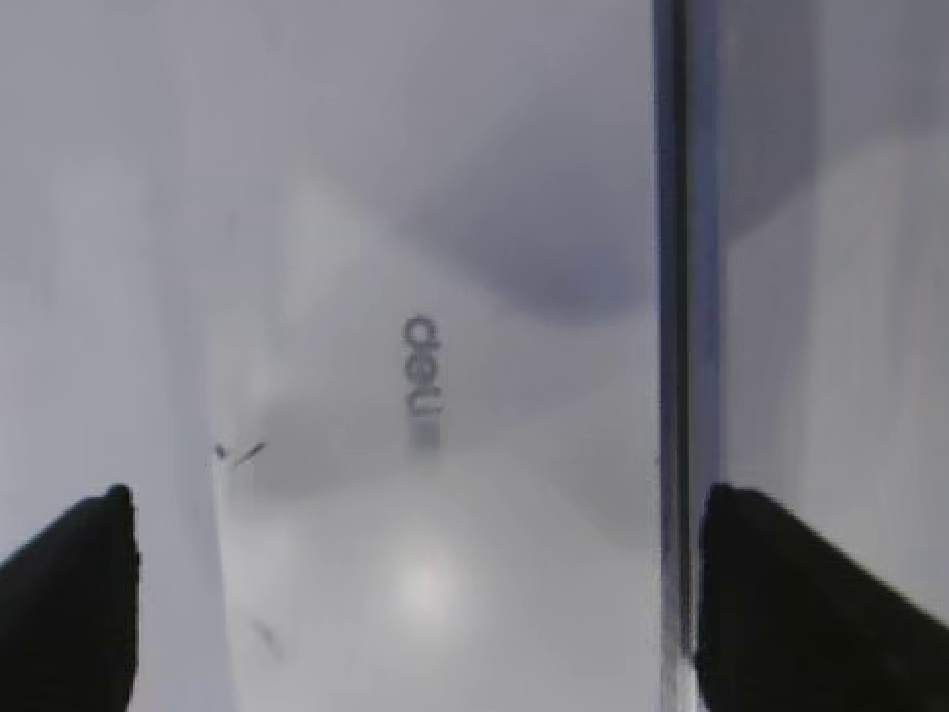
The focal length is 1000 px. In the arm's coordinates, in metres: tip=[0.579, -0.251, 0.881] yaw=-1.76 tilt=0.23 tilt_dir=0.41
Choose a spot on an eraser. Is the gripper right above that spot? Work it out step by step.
Eraser: pixel (428, 365)
Where the gripper would land: (427, 500)
Gap right in the image ≈ -0.001 m
Gap up in the image ≈ 0.019 m
Image right, in the arm's axes = (cos(yaw), sin(yaw)) = (cos(-1.76), sin(-1.76)) = (-0.188, -0.982)
Image up, in the arm's axes = (-sin(yaw), cos(yaw)) = (0.982, -0.188)
Move = gap right * image right + gap up * image up = -0.001 * (-0.188, -0.982) + 0.019 * (0.982, -0.188) = (0.019, -0.003) m
New position = tip + move = (0.579, -0.251) + (0.019, -0.003) = (0.598, -0.254) m
Distance to move = sqrt(0.019^2 + (-0.003)^2) = 0.019 m
Lined up (within 0.02 m)? 0.019 < 0.02, so yes
